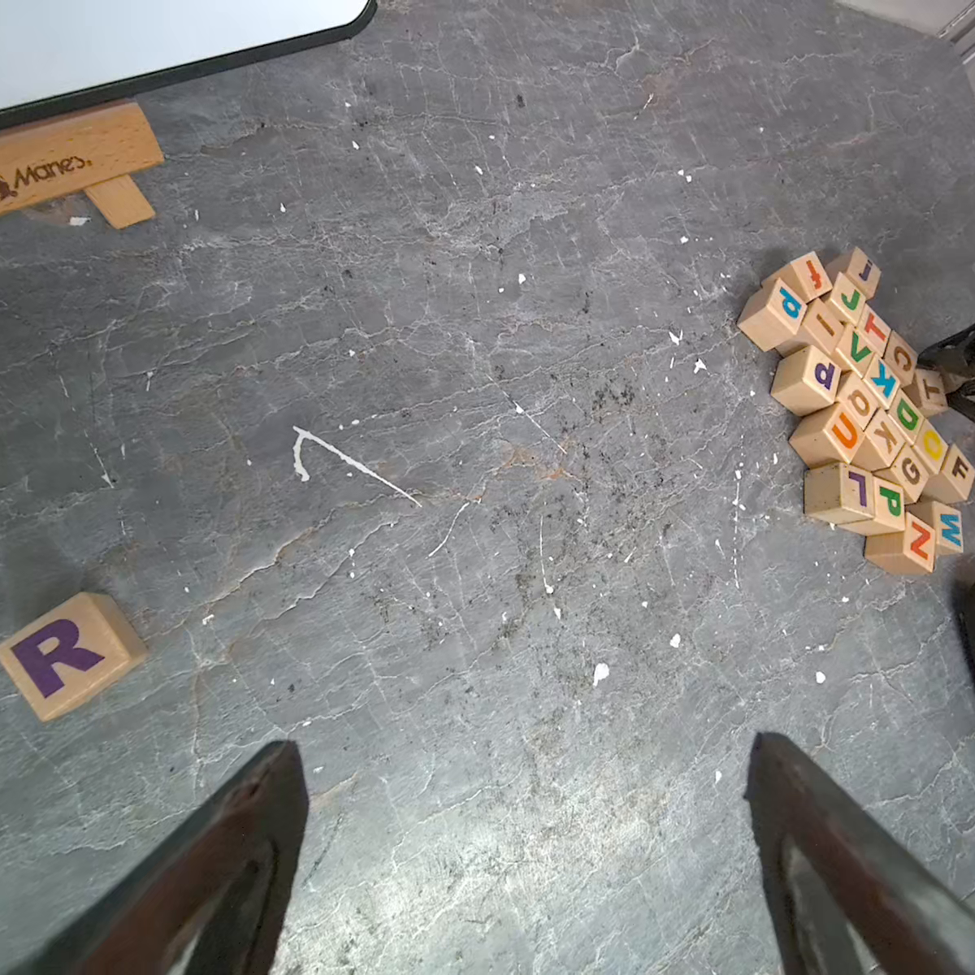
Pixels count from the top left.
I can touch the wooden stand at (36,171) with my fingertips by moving 0.174 m left, 0.088 m up and 0.156 m forward.
